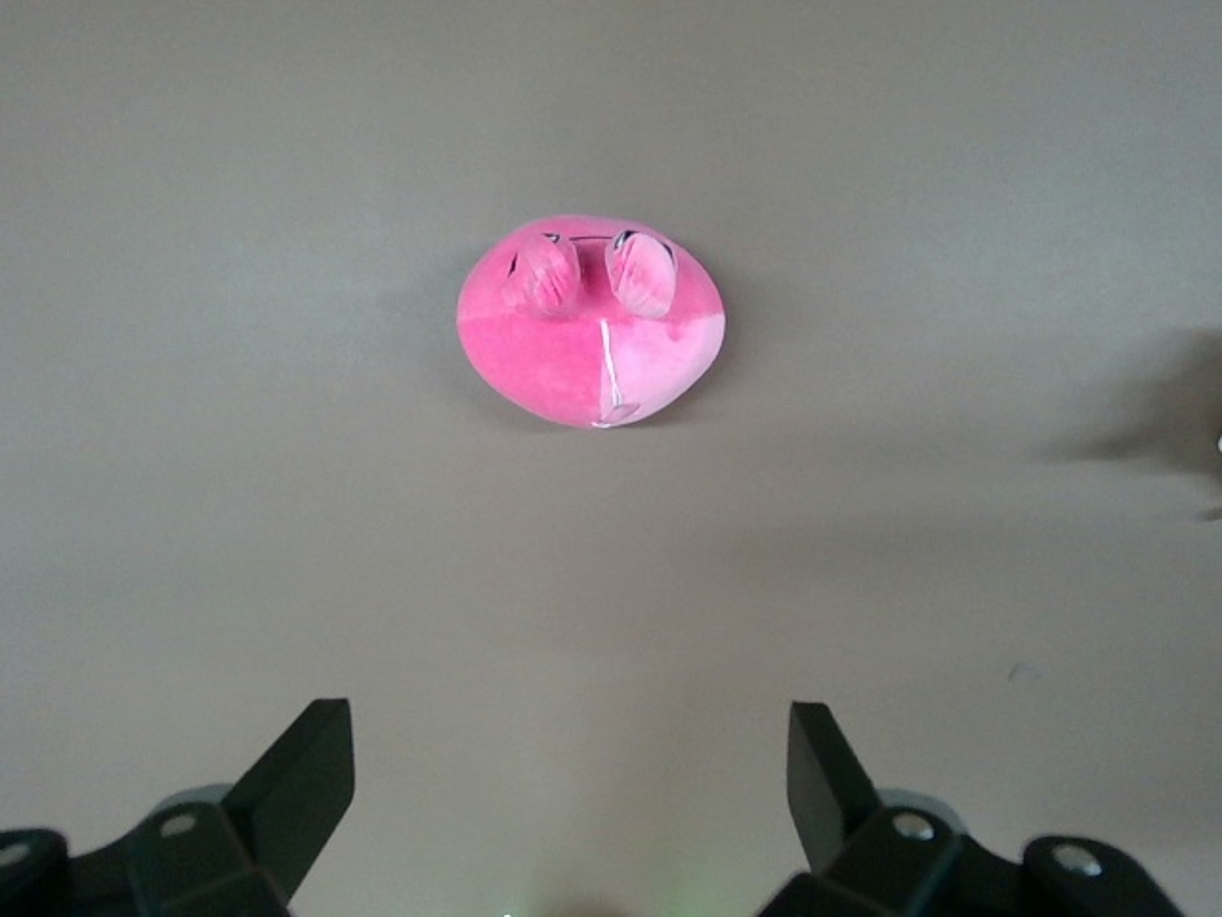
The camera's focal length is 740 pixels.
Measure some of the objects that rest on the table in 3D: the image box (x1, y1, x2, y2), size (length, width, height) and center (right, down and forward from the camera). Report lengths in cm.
1. pink plush toy: [458, 216, 726, 428]; [17.6, 13.4, 16.7]; [-1.5, -9.2, 52.6] cm

